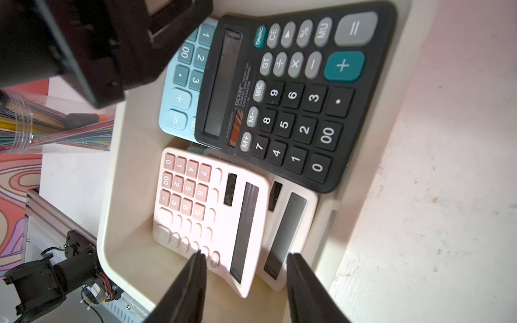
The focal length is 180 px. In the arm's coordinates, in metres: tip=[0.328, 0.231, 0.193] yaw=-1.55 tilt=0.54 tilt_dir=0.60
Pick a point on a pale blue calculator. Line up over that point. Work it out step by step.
Pale blue calculator: pixel (179, 84)
Going straight down, the gripper lands at: (283, 207)
Offset right in the image ≈ -0.104 m
Offset up in the image ≈ 0.125 m
Image right, in the arm's axes = (cos(yaw), sin(yaw)) = (cos(-1.55), sin(-1.55)) = (0.021, -1.000)
Image up, in the arm's axes = (-sin(yaw), cos(yaw)) = (1.000, 0.021)
Move = offset right × image right + offset up × image up = -0.104 × (0.021, -1.000) + 0.125 × (1.000, 0.021) = (0.123, 0.107) m
New position = tip + move = (0.328, 0.231) + (0.123, 0.107) = (0.451, 0.338) m
Distance to move = √(0.123² + 0.107²) = 0.163 m
Lined up already (within 0.02 m)? 0.163 ≥ 0.02, so no
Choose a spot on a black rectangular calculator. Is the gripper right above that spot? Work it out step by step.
Black rectangular calculator: pixel (280, 97)
Going straight down, the gripper lands at: (283, 207)
Offset right in the image ≈ 0.004 m
Offset up in the image ≈ 0.100 m
Image right, in the arm's axes = (cos(yaw), sin(yaw)) = (cos(-1.55), sin(-1.55)) = (0.021, -1.000)
Image up, in the arm's axes = (-sin(yaw), cos(yaw)) = (1.000, 0.021)
Move = offset right × image right + offset up × image up = 0.004 × (0.021, -1.000) + 0.100 × (1.000, 0.021) = (0.100, -0.002) m
New position = tip + move = (0.328, 0.231) + (0.100, -0.002) = (0.428, 0.229) m
Distance to move = √(0.100² + (-0.002)²) = 0.100 m
Lined up (within 0.02 m)? 0.100 ≥ 0.02, so no
